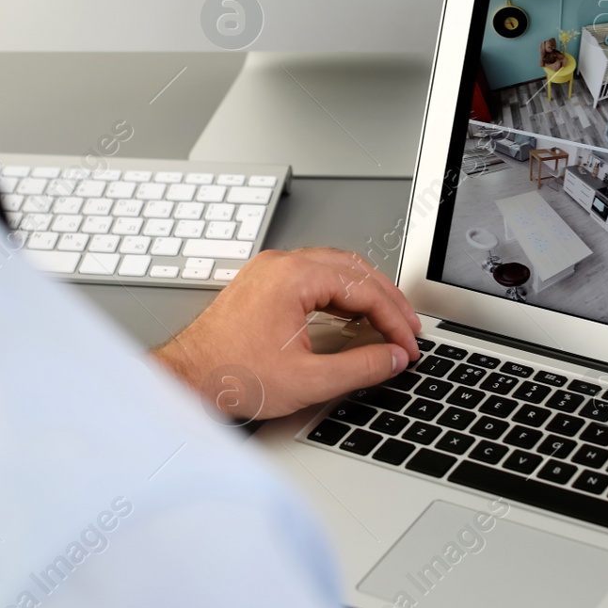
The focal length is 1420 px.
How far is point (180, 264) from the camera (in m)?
0.92
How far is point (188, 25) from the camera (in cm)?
101.7
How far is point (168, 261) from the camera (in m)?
0.92
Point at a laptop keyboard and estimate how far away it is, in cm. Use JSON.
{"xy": [599, 457], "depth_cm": 72.3}
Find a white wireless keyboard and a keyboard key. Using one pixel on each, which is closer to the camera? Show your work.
White wireless keyboard: at (139, 217), depth: about 95.3 cm
Keyboard key: at (541, 495), depth: about 70.2 cm
Compare the depths: 70.2 < 95.3
Closer to the camera: keyboard key
